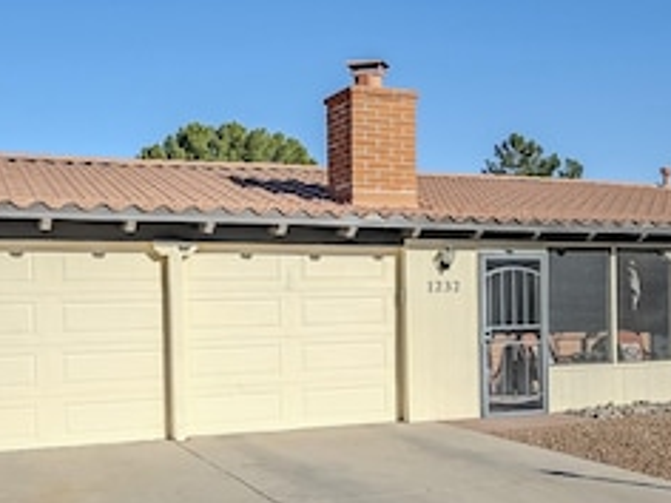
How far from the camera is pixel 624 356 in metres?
13.5

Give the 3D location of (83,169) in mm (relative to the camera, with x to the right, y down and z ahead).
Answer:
(-3203, -1043, 13646)

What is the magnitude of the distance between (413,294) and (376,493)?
4420 millimetres

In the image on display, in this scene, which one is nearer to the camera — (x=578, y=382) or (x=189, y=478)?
(x=189, y=478)

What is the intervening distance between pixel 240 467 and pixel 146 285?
2659mm

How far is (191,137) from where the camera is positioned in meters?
38.1

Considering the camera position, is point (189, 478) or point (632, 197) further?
point (632, 197)

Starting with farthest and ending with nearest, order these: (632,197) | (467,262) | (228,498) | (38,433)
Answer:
(632,197), (467,262), (38,433), (228,498)

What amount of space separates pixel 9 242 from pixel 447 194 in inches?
239

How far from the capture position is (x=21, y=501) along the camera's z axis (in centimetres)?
801

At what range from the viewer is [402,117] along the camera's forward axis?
12510 millimetres

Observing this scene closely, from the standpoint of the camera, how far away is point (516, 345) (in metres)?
12.8

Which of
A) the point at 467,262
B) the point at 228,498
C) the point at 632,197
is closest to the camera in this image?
the point at 228,498

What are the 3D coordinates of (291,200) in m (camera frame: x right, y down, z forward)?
(-0.50, -0.59, 12.23)

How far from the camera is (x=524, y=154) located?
5020 centimetres

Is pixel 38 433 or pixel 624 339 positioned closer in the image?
pixel 38 433

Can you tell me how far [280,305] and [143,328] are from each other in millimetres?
1532

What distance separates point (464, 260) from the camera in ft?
41.0

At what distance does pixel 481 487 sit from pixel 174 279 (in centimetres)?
436

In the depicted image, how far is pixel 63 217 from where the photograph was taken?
10417 millimetres

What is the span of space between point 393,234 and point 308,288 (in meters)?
1.22

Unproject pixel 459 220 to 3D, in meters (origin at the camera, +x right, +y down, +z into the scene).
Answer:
(1.46, -0.36, 11.98)

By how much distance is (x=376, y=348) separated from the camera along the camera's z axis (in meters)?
12.1
